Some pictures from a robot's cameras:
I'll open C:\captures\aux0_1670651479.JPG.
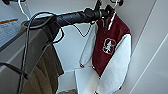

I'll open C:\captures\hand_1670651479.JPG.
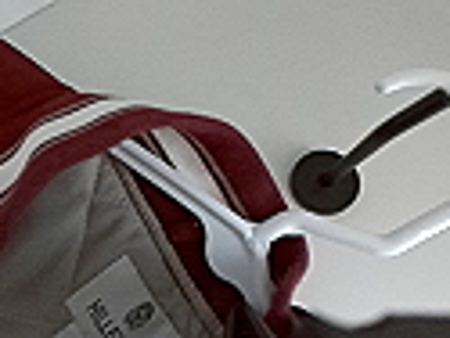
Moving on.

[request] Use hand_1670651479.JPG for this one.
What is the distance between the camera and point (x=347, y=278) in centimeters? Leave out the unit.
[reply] 26.5
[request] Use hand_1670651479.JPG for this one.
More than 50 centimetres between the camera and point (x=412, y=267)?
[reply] no
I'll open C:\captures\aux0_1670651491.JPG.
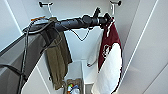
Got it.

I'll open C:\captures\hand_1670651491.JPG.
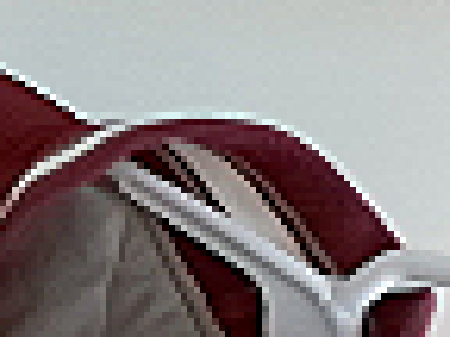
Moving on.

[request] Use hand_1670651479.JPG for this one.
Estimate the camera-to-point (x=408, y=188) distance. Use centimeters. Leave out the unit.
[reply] 26.1
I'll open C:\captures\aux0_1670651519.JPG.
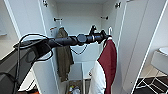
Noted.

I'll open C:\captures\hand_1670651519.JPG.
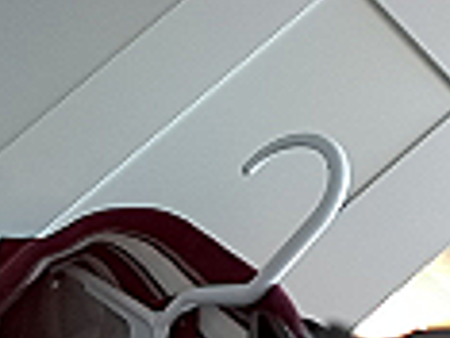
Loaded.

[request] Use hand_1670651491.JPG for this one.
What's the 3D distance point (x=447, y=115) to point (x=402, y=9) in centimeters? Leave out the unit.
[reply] 6.8
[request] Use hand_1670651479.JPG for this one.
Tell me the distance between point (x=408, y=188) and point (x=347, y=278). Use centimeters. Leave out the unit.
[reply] 8.5
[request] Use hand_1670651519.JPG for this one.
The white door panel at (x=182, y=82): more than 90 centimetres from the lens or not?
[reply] no
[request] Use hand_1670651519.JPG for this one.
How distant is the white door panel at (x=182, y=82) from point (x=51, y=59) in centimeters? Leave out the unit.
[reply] 15.1
